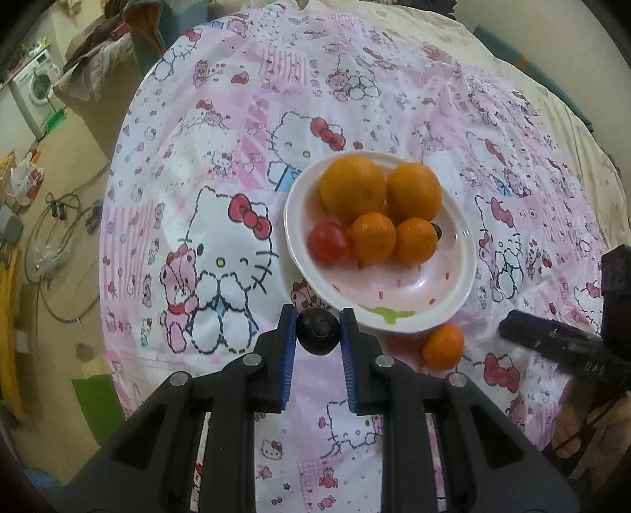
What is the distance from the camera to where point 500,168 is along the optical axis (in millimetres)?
312

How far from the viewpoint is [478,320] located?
20.8 cm

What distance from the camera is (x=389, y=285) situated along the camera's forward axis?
8.52 inches

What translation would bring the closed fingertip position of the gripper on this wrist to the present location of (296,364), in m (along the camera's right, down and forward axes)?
(-0.015, 0.050, 0.041)

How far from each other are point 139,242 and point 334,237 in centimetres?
19.3

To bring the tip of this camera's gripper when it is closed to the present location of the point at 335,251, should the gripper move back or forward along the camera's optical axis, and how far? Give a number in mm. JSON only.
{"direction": "forward", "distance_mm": 65}

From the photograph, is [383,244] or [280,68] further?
[280,68]

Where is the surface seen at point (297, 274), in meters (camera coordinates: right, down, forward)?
(-0.016, 0.017, 0.199)

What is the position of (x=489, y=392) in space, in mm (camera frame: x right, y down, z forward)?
(178, 144, 172)

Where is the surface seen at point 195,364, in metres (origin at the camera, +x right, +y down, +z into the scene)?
(-0.089, 0.081, 0.148)

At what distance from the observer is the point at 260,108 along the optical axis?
268 mm

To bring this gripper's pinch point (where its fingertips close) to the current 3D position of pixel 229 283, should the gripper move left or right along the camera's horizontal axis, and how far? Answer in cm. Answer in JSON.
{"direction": "left", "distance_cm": 6.6}

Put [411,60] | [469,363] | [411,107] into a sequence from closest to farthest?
[469,363]
[411,107]
[411,60]

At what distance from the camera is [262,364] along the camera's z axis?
77 mm

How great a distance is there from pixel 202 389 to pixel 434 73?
614mm

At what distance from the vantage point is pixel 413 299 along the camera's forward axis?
20.8 cm

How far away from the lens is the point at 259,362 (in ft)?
0.253

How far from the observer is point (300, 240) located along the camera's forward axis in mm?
200

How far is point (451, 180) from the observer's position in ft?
0.921

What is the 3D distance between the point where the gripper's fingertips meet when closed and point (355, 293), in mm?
78

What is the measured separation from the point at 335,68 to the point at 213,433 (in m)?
0.465

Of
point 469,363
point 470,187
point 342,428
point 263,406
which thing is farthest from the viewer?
point 470,187

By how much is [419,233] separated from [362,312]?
8.9 cm

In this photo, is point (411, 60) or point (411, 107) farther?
point (411, 60)

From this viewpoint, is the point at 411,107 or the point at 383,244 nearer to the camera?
the point at 383,244

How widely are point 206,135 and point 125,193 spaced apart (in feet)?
0.373

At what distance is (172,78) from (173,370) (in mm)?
346
